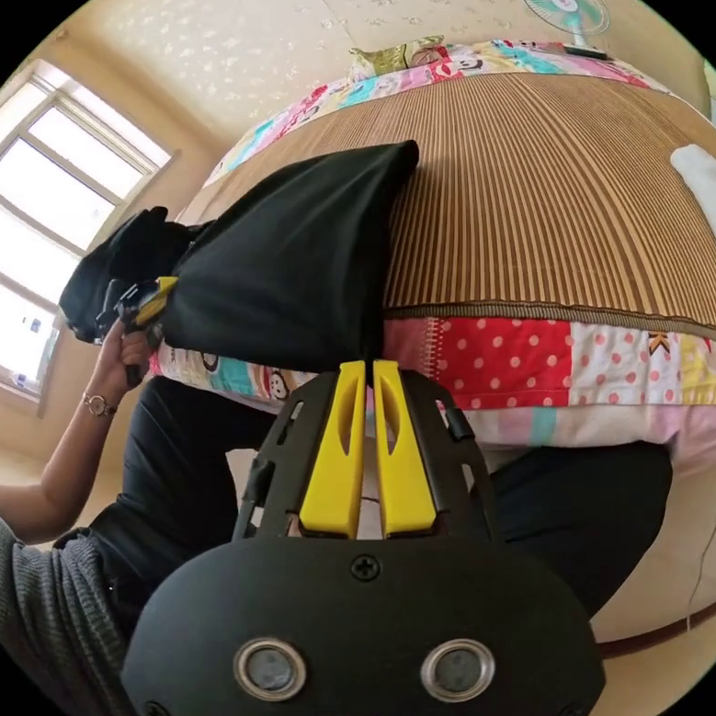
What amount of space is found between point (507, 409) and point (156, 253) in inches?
30.07

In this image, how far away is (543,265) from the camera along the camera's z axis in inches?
8.13

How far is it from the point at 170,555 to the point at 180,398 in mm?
335

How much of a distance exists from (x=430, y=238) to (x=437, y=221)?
0.031 metres

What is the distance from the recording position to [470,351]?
219 millimetres

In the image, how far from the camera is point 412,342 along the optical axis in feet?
0.817

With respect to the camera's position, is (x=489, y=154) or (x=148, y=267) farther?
(x=148, y=267)

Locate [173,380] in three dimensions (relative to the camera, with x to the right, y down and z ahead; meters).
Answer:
(-0.447, 0.050, 0.537)

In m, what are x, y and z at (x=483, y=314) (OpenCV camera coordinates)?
(0.114, -0.040, 0.218)

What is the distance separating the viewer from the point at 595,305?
17.2 cm

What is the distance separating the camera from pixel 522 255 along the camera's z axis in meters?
0.221

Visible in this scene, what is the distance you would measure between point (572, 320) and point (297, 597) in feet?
0.846

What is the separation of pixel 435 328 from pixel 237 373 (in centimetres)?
29.4

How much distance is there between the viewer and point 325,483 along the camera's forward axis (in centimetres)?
6.7

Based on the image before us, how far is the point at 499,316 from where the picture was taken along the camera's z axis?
212 mm

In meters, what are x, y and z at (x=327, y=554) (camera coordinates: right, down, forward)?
(-0.007, 0.041, 0.045)

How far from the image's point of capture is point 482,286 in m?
0.229

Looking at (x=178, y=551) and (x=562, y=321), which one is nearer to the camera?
(x=562, y=321)

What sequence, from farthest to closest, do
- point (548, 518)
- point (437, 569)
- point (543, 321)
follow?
point (543, 321)
point (548, 518)
point (437, 569)

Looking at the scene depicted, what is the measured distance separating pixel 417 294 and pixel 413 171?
0.241 metres

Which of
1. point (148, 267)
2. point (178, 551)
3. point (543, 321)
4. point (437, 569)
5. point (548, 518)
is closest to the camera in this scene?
point (437, 569)

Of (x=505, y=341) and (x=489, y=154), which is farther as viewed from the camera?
(x=489, y=154)

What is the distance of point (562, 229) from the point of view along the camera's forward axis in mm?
212
